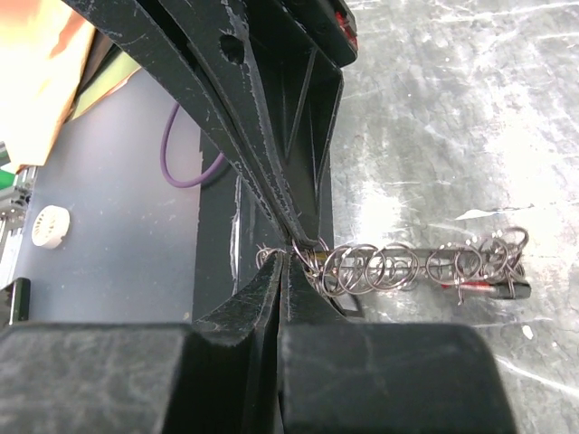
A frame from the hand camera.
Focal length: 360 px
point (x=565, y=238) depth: 23.8 centimeters.
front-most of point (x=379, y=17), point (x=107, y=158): Point (x=379, y=17).
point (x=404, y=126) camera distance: 31.8 centimeters.
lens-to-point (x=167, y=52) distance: 11.7 centimeters.
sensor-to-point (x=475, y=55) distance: 30.7 centimeters.
